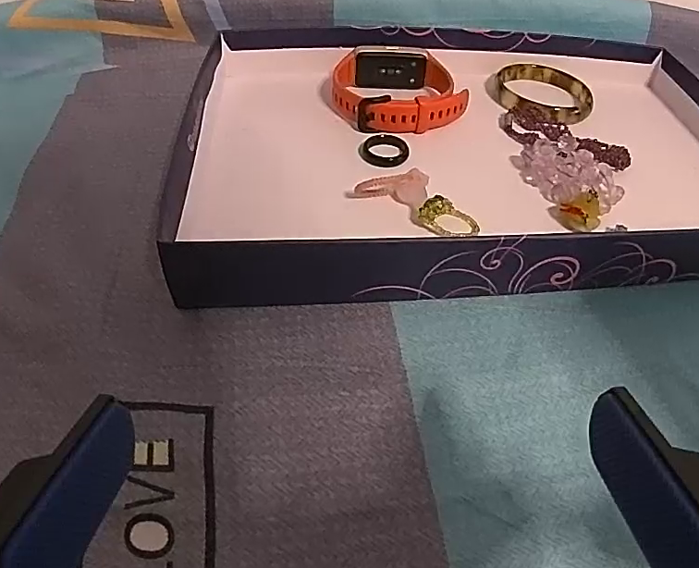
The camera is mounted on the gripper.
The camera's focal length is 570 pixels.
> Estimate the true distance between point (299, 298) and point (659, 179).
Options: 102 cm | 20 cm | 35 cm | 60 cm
20 cm
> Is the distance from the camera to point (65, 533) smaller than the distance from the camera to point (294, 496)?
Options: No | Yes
Yes
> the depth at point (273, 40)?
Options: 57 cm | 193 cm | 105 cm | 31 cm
31 cm
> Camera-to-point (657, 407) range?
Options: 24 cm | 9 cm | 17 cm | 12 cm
17 cm
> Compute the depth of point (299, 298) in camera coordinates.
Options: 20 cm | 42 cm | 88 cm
20 cm
